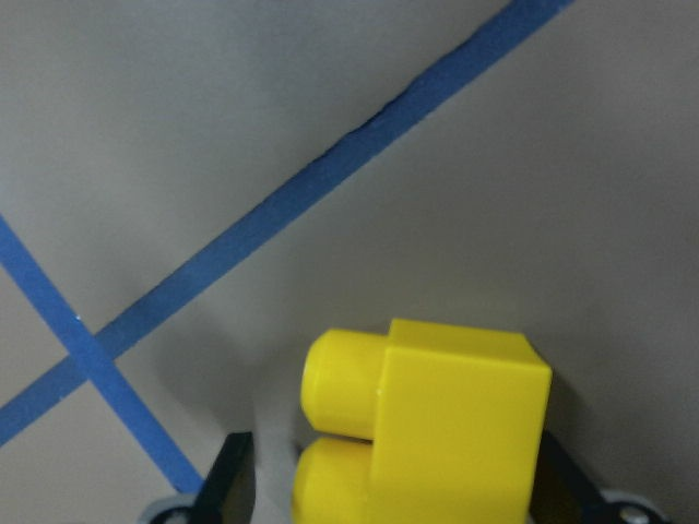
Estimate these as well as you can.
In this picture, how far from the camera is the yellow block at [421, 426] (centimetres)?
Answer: Looks like 11.2 cm.
